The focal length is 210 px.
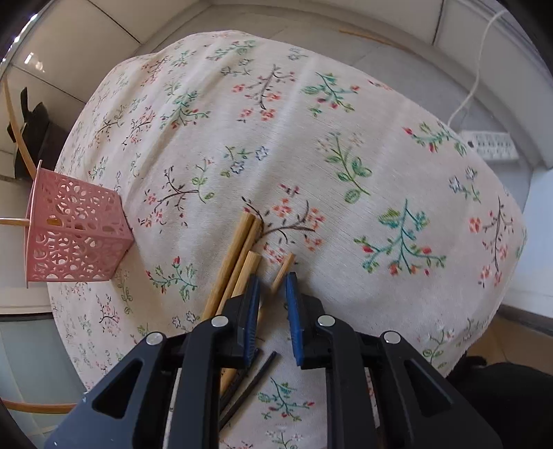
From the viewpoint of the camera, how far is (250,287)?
105 mm

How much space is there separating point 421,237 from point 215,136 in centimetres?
15.4

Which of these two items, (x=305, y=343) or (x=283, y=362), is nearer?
(x=305, y=343)

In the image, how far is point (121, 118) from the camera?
0.199 metres

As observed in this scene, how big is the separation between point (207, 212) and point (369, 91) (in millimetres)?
143

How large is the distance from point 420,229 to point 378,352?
0.074m

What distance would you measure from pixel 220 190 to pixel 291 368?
0.125m

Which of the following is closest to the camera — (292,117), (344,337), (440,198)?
(344,337)

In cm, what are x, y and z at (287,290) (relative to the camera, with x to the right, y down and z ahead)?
(0.6, 3.4, 10.6)

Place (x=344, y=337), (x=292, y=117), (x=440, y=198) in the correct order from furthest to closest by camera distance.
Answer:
(x=292, y=117) → (x=440, y=198) → (x=344, y=337)

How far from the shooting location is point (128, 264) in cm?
15.9

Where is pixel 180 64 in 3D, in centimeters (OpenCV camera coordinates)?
(-11.3, -19.2, 18.2)

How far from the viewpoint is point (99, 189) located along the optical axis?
15.2cm

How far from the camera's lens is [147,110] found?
18.3 centimetres

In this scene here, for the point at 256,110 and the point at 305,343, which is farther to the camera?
the point at 256,110

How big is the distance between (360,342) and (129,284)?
189mm

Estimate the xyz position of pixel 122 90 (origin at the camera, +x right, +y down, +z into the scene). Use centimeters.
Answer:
(-22.1, -19.6, 20.3)

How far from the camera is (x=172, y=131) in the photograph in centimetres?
16.0

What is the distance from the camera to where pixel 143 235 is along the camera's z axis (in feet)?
0.511

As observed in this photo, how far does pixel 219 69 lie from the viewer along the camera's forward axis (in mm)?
155

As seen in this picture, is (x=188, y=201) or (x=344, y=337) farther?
(x=188, y=201)

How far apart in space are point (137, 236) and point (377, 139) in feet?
0.654

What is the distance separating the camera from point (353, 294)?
0.109 meters
